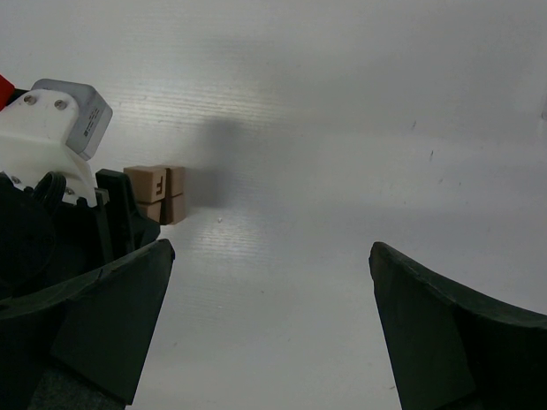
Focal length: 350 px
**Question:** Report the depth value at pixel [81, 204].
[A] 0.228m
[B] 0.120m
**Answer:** A

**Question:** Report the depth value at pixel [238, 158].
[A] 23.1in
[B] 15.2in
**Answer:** B

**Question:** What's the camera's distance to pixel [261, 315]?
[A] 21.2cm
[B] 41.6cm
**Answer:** B

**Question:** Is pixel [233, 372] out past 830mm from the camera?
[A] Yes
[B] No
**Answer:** B

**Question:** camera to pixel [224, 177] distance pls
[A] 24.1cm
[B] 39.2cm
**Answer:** B

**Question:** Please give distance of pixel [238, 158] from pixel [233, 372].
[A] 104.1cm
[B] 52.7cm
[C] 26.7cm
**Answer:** C

